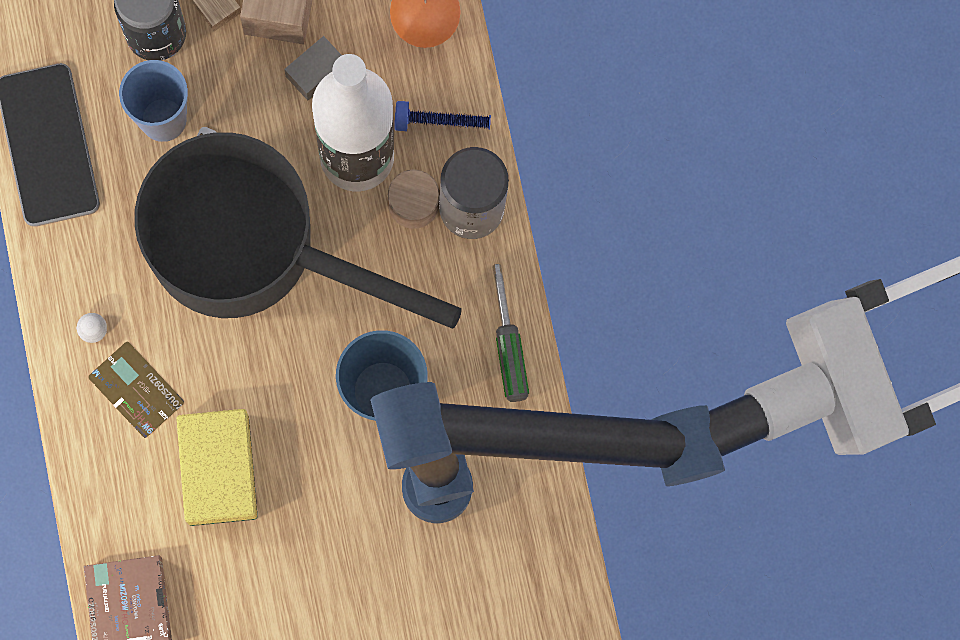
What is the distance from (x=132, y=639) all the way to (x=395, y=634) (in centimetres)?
25.5

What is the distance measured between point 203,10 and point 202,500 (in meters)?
0.50

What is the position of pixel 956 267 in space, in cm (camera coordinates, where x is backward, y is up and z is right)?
(-217.7, 4.7, 42.5)

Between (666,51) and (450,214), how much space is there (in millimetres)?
1123

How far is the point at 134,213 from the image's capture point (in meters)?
2.37

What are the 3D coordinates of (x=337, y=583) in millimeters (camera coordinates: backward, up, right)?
(-2399, -259, -140)

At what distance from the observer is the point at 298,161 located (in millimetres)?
2478

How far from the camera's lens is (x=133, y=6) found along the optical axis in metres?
2.38

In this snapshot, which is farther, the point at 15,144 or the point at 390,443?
the point at 15,144

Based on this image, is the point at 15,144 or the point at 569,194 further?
the point at 569,194

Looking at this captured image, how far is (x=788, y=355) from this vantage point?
3367mm

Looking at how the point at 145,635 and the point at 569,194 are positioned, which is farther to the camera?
the point at 569,194

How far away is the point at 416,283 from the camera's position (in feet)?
8.06

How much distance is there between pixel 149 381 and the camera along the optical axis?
243.1cm

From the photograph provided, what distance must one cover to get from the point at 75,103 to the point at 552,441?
0.74 m

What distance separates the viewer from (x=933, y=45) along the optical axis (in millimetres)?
3457

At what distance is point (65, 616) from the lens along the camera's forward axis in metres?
3.27
